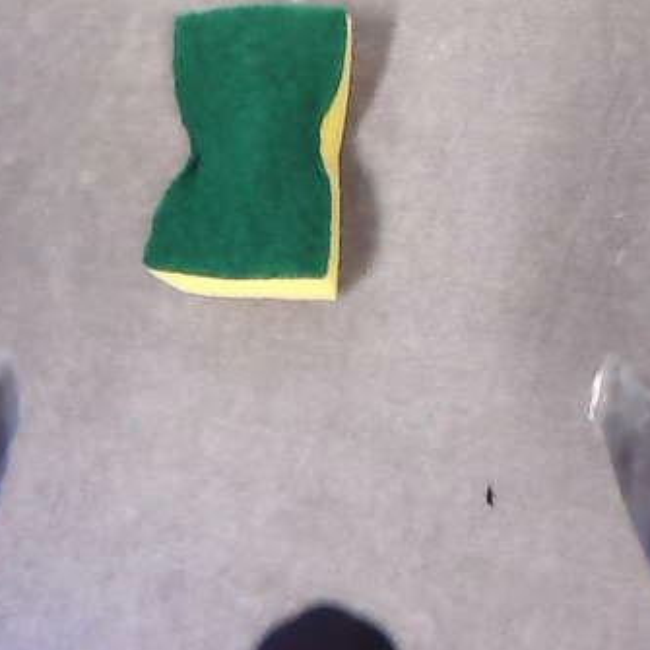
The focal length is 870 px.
> Tell me whether the sponge at (253,152) sits left of the fingers.
Yes.
> Where along the depth axis is the sponge at (253,152), counting from the camera (metres)? A rough figure will do. Number only.
0.30
